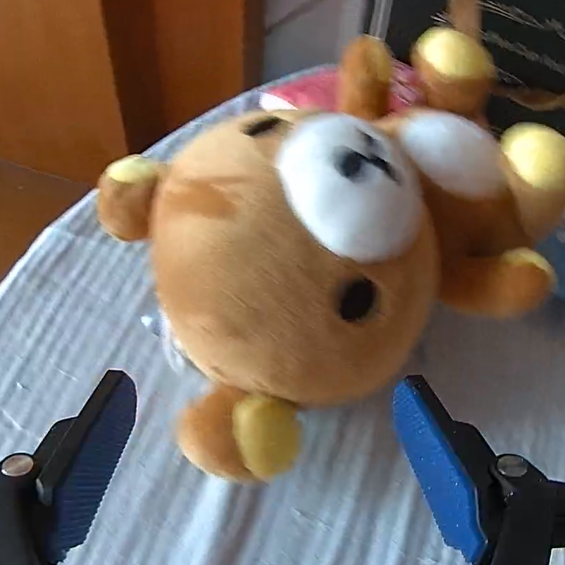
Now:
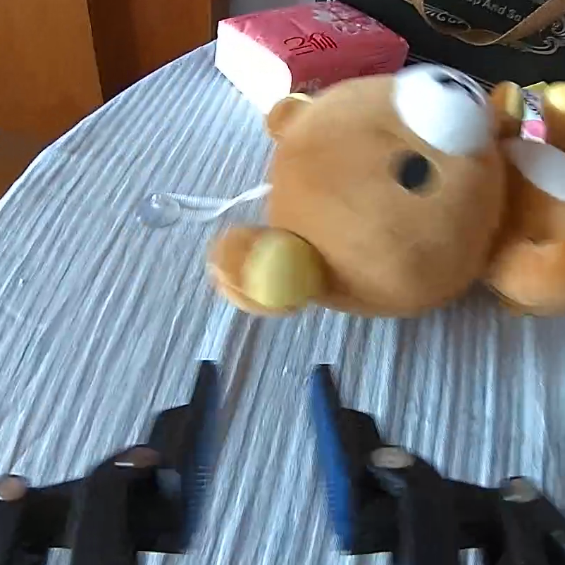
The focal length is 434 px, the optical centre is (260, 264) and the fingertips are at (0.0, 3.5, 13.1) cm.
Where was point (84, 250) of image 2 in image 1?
[86, 355]
